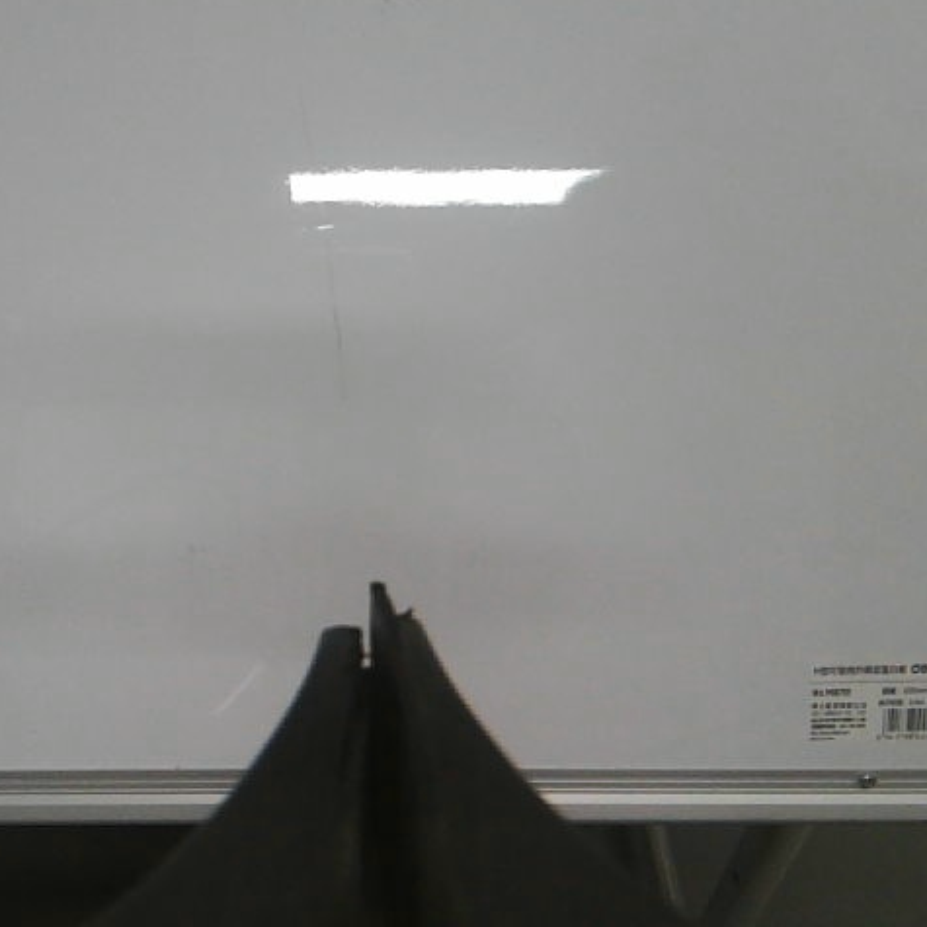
[INFO] remaining stroke from the gripper tips to the whiteboard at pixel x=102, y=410 (centimeters): 18.8
[INFO] left or right from the jaws to the whiteboard: left
